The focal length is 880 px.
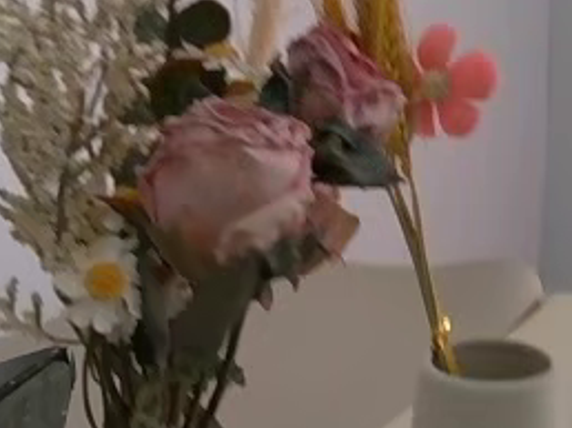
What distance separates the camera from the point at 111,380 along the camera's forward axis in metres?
0.207

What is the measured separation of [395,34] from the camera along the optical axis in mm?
342

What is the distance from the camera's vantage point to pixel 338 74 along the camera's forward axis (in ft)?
0.768

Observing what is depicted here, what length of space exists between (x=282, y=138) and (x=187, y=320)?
4.7cm

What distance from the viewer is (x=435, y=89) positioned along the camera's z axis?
0.351 m

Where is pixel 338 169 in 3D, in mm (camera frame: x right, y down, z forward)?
(13, -11, 227)

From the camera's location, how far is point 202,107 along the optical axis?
0.646 ft

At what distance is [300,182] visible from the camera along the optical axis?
7.56 inches

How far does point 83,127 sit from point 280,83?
0.181 ft

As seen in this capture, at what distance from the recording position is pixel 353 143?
23.0cm

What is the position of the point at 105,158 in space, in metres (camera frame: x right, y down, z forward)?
(-0.042, -0.012, 0.205)

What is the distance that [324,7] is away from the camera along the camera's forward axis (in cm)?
35.1

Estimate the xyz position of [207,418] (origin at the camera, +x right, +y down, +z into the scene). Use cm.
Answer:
(-2.0, 5.2, 21.8)

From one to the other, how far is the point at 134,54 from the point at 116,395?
0.081 metres

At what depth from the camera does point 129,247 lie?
20.2 cm
